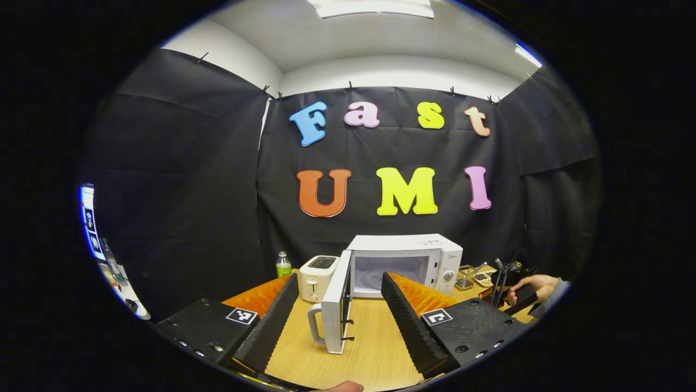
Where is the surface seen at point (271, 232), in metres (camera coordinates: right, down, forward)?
(-0.471, 0.234, 1.002)

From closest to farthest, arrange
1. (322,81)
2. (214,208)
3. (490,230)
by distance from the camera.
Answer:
(214,208) < (490,230) < (322,81)

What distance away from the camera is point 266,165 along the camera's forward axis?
3.358 feet

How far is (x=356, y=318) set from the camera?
428mm

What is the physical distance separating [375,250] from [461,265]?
70.0 cm

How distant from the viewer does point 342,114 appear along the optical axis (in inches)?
39.98

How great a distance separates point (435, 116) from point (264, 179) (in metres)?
1.209

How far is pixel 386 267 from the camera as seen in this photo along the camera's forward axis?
0.615 meters

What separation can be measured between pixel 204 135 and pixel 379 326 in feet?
3.915

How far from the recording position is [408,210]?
903mm

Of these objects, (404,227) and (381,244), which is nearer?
(381,244)

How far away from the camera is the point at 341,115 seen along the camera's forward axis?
1.016m

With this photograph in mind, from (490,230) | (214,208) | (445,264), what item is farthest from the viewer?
(490,230)

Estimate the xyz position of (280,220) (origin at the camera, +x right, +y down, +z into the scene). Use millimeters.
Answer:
(-394, 142, 982)

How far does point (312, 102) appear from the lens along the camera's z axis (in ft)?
3.429

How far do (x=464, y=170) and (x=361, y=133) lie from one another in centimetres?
67.9

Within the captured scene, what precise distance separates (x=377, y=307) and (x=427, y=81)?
1.649 meters

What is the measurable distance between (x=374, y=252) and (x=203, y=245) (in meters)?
0.810

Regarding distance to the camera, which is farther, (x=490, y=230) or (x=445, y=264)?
(x=490, y=230)

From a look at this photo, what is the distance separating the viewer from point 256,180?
3.321ft

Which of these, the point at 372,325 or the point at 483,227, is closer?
the point at 372,325

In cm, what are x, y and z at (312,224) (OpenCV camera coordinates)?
(-19.2, 16.3, 96.6)

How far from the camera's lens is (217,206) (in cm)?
73.1
